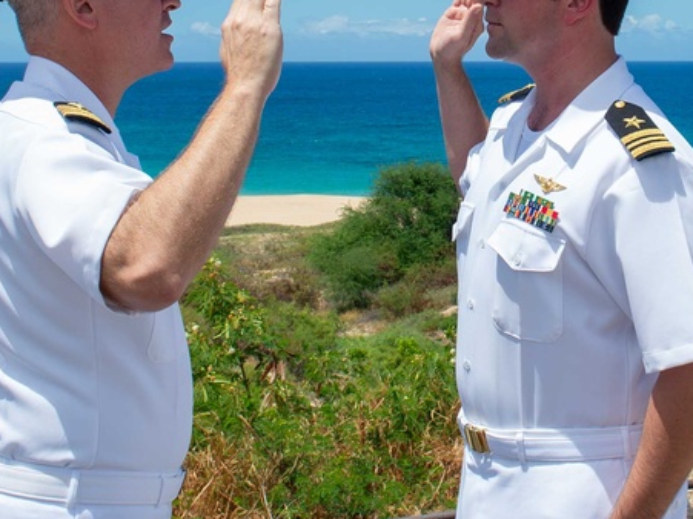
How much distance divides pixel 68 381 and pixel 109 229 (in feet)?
1.10

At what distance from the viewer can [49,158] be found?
2055mm

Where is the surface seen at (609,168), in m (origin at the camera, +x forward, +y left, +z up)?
(2.44, -0.50, 0.17)

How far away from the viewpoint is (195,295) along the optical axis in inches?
221

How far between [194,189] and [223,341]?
11.8ft

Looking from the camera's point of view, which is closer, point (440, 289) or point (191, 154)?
point (191, 154)

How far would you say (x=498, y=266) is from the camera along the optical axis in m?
2.59

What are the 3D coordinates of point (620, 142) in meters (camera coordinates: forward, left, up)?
(2.45, -0.52, 0.22)

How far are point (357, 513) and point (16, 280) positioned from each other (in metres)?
3.23

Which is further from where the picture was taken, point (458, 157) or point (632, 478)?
point (458, 157)

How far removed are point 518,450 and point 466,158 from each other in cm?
89

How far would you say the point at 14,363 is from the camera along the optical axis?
2183mm

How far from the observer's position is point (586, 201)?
2.45m

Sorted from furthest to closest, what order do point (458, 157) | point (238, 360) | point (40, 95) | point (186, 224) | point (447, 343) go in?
point (447, 343)
point (238, 360)
point (458, 157)
point (40, 95)
point (186, 224)

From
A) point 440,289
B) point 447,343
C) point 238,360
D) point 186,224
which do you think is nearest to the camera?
point 186,224

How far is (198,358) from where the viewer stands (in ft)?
17.7

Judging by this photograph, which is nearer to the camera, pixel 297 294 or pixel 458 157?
pixel 458 157

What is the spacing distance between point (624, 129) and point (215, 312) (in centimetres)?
337

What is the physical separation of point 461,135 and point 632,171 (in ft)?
2.74

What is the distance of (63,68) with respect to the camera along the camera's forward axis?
2343mm

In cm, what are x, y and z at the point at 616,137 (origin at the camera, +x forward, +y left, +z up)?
(246, -52, 23)

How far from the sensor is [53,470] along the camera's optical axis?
85.8 inches

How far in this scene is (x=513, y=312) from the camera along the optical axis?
8.35 feet
